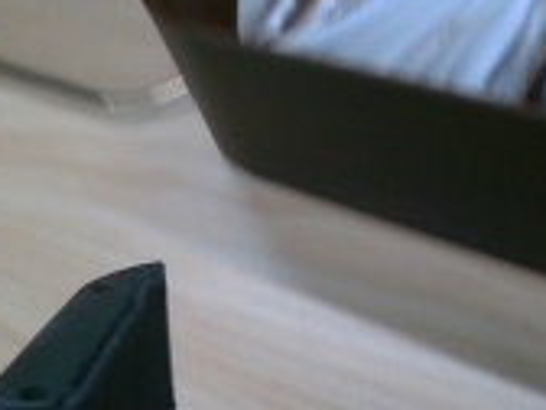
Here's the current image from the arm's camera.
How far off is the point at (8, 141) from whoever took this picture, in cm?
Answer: ~28.8 cm
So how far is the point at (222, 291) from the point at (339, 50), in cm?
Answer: ~7.8 cm
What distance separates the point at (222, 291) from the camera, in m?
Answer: ~0.214 m
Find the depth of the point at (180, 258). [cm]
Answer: ~22.6 cm
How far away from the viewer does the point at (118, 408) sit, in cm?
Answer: ~7.8 cm
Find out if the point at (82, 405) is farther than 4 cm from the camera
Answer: yes
